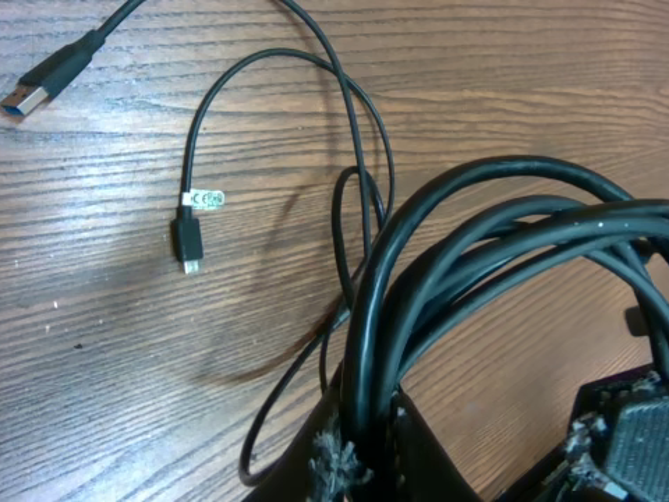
Input: how much further back is point (574, 317) compared to the worktop @ (66, 347)
No need to be exact. Reply in plain English.
Output: The distance from the camera to point (574, 317) minus the distance to the worktop @ (66, 347) comes out to 247mm.
Input: Which has more distance from the camera: the silver-tipped USB plug @ (32, 95) or point (513, 78)? Reply in plain English.
Output: Of point (513, 78) and the silver-tipped USB plug @ (32, 95), the camera is farther from point (513, 78).
Input: What's the depth of the small plug @ (188, 240) in this frame? No need to be exact. Reply in plain English.
Output: By my estimate, the small plug @ (188, 240) is 233mm from the camera.
Input: Could you estimate how far point (95, 307) is from the camera? No need to be exact. Reply in plain English.
Output: The scene depth at point (95, 307) is 216mm.
Input: How much distance lies between the silver-tipped USB plug @ (32, 95) and the worktop @ (66, 347), point to point? No need to be exact. Reply in plain English.
Output: Straight-line distance, the silver-tipped USB plug @ (32, 95) to the worktop @ (66, 347): 108mm.
Input: Distance between point (102, 414) and the small plug @ (188, 240) please
No need to be exact. Reply in plain English.
Output: The vector from point (102, 414) to the small plug @ (188, 240) has a length of 91mm.
Input: Find out if point (425, 159) is farther than 600mm from the camera
Answer yes or no.
Output: No
Input: Can you tell how far point (506, 188) is from the camera? No need to be exact. Reply in plain English.
Output: Point (506, 188) sits 376mm from the camera.
